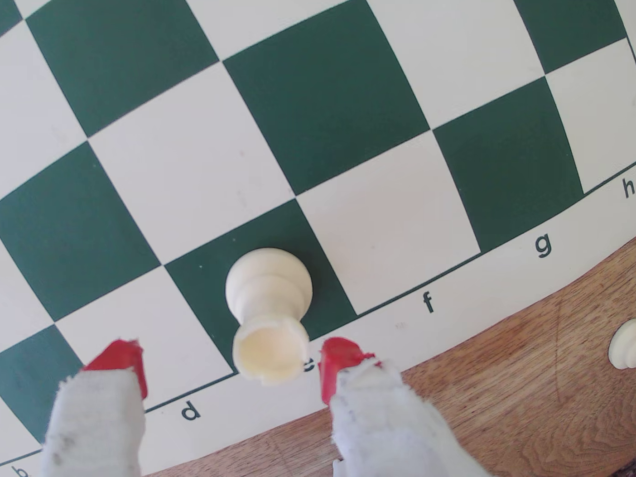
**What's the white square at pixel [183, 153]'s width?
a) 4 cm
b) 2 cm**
a

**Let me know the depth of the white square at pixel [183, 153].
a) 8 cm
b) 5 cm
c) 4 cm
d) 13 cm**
d

